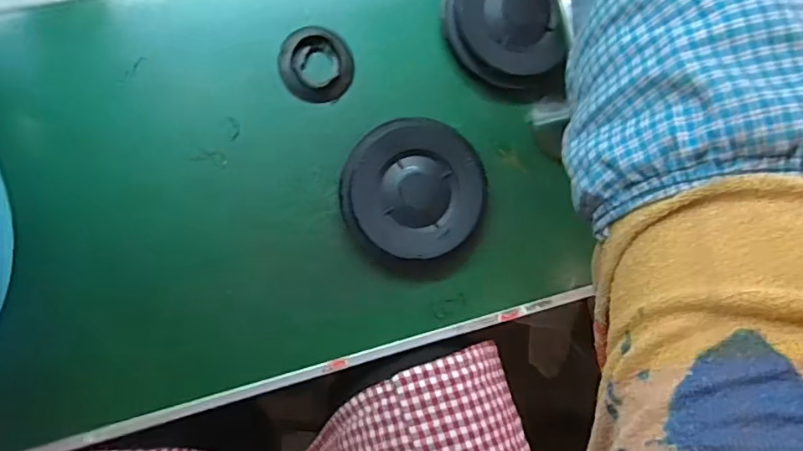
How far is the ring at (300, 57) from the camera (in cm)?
44.8
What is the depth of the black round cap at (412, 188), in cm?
45.6
